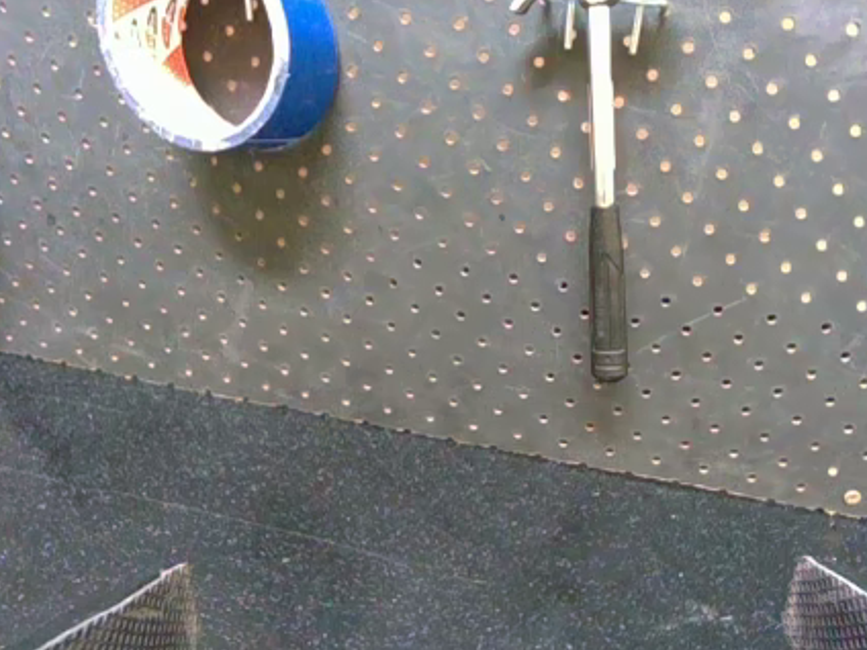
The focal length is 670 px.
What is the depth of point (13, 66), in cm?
35.6
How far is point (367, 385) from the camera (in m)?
0.390
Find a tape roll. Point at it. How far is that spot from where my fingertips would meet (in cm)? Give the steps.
Where the fingertips would meet: pixel (495, 572), depth ≈ 9.9 cm
Tape roll: pixel (221, 66), depth ≈ 33.2 cm
Ahead = object depth - fingertip depth = 33.2 - 9.9 = 23.3 cm
Right of the fingertips ≈ -13.6 cm
Down from the fingertips ≈ -18.0 cm
Distance = √(ahead² + right² + down²) = √(23.3² + (-13.6)² + (-18.0)²) = 32.4 cm
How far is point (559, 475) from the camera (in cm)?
37.1
